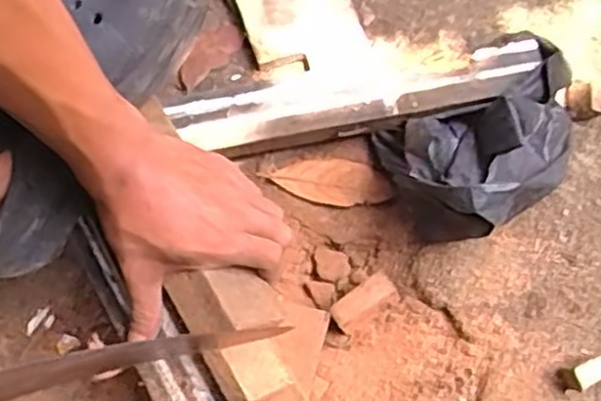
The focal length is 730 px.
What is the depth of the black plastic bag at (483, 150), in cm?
59.6
